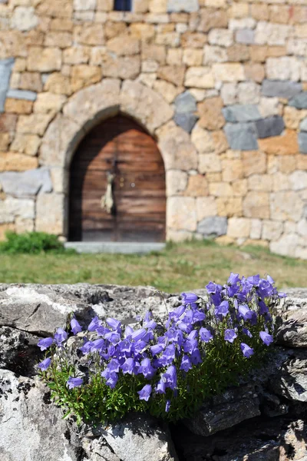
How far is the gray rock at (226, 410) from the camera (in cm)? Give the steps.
Edges: (187, 427), (258, 396)
Actual span ~ 35.6 cm
Span in pixels = sqrt((258 - 187)**2 + (427 - 396)**2) = 77 px
Focal length ~ 450 px
Distance = focal length * actual span / span in pixels = 450 * 35.6 / 77 = 208.1 cm
